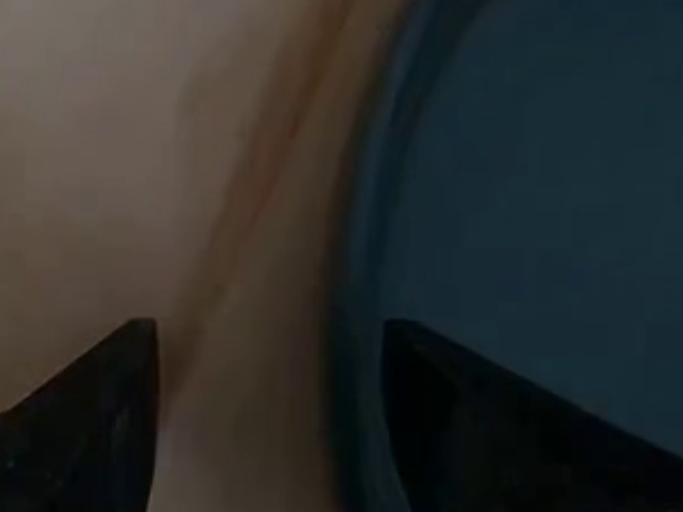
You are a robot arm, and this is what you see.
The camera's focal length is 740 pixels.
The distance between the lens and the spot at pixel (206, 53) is 4.5 in.
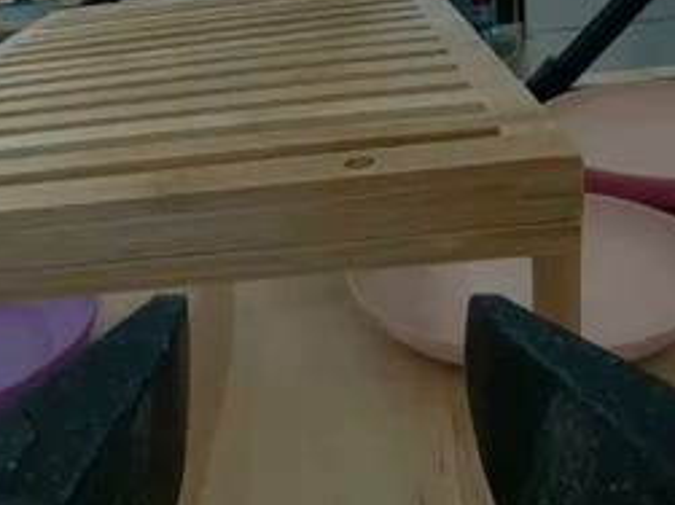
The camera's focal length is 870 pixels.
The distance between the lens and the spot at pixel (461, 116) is 10.4 in.
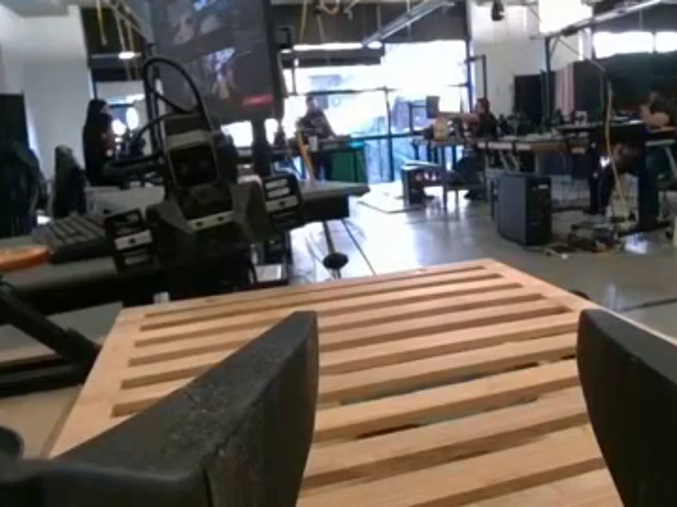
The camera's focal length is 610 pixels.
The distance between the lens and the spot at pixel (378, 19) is 221.5 in.
